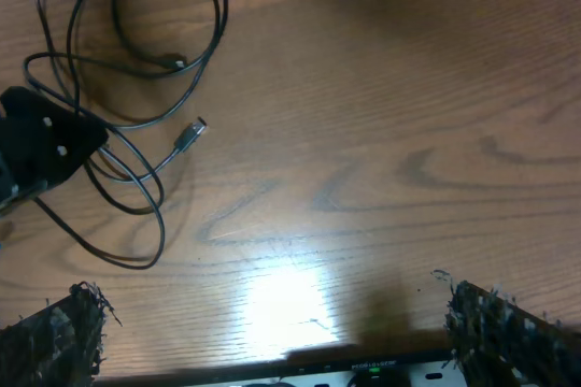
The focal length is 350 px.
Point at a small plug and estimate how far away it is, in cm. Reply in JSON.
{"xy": [197, 127], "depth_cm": 38.1}
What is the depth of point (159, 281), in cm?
41.0
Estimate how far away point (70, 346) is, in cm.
8.2
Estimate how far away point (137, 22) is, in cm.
38.7
